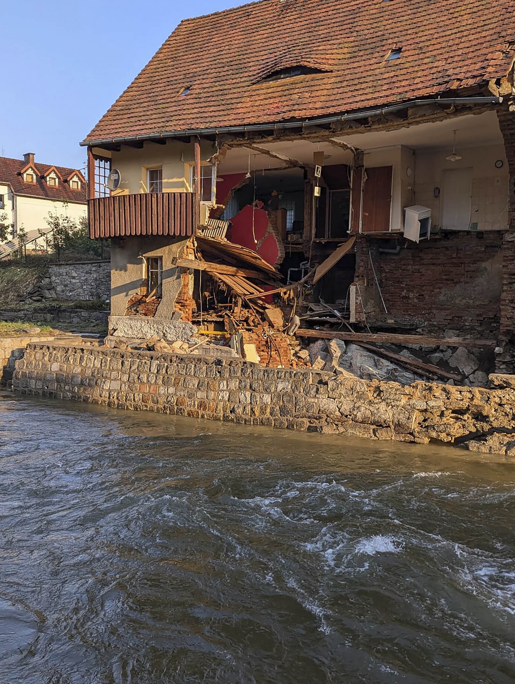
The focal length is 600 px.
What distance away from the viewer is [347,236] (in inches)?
722

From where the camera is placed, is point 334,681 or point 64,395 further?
point 64,395

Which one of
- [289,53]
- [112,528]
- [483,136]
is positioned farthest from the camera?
[289,53]

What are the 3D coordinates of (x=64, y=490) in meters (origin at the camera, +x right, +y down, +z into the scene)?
(-2.62, 2.02, 8.29)

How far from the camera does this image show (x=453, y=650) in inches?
180

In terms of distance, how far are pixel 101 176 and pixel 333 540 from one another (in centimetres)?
1661

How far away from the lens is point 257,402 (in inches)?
497

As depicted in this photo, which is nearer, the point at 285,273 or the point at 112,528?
the point at 112,528

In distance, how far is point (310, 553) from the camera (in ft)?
20.4

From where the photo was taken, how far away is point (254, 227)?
61.9 feet

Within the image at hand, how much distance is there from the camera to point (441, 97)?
13177mm

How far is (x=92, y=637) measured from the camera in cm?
478

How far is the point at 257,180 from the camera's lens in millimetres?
20649

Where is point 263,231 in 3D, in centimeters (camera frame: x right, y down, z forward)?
(20, -347, 1873)

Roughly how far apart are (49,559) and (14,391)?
36.4 ft

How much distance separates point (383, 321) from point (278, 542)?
1090 cm

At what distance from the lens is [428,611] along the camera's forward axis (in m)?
5.13

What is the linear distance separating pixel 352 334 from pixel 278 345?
1.92 m

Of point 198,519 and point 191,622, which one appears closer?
point 191,622

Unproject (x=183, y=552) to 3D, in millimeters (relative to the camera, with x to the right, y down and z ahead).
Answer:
(-766, 2182, 6273)

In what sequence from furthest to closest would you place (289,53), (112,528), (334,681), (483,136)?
(289,53) > (483,136) > (112,528) > (334,681)

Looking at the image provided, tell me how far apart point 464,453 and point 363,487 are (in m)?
2.77

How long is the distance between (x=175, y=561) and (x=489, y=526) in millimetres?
3628
